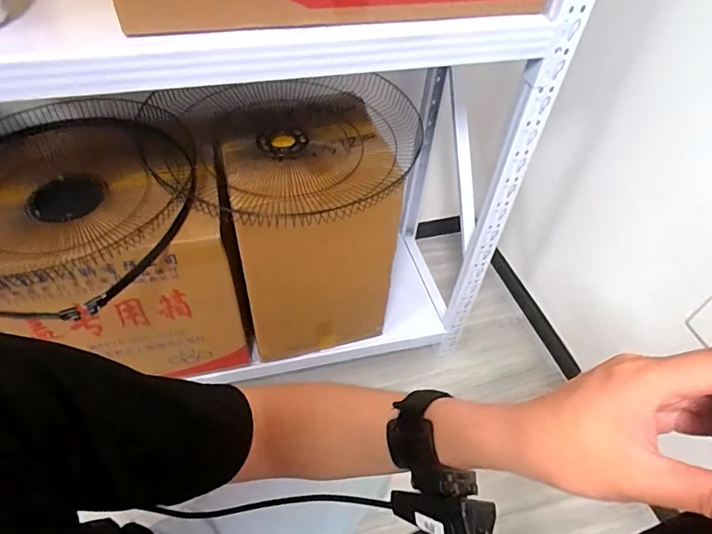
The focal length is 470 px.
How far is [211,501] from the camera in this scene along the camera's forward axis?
23.52 inches

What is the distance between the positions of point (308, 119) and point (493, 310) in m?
0.860

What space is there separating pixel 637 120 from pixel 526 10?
57.7cm

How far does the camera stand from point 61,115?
0.995 meters

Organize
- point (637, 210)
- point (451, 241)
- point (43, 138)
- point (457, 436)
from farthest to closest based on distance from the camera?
point (451, 241) > point (637, 210) > point (43, 138) > point (457, 436)

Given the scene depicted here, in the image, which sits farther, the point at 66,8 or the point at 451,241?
the point at 451,241

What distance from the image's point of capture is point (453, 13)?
62.9cm

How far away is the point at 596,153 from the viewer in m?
1.139

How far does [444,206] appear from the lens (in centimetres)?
155.7

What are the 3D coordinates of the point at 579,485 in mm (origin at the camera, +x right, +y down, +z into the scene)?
(109, 107, 239)

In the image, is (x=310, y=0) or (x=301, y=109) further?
(x=301, y=109)

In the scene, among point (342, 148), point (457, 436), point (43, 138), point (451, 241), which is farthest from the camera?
point (451, 241)

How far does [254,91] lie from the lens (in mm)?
967

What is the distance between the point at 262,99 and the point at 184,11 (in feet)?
1.330

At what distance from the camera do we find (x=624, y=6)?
0.937 metres

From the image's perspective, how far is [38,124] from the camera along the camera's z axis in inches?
38.39

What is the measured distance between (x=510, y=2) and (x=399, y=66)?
0.582ft

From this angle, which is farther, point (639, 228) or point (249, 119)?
point (639, 228)

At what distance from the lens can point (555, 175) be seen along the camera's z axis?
1210 mm

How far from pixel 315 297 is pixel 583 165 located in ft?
2.411

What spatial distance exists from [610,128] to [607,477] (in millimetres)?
1075

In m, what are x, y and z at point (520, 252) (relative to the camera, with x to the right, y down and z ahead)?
(0.468, -0.043, 1.356)

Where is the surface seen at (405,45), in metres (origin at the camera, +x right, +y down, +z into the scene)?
(0.065, -0.294, 0.609)
